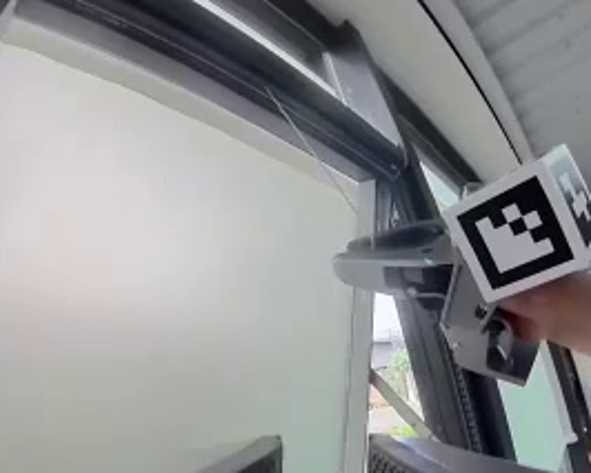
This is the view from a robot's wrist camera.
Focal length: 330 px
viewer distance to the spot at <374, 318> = 75 cm
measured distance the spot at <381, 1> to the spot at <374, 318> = 115 cm
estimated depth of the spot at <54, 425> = 34 cm
